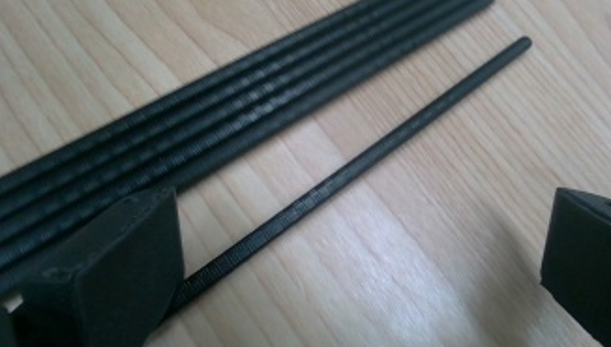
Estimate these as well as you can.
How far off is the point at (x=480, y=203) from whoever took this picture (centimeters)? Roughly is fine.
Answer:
11 centimeters.
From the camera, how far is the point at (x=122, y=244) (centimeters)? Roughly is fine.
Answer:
7 centimeters.
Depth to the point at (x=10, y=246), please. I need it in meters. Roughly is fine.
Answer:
0.10 meters.
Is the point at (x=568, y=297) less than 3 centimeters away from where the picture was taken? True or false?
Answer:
False.
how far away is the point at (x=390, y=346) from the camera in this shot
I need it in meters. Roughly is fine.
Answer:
0.09 meters.
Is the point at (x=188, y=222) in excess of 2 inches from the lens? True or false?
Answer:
True.
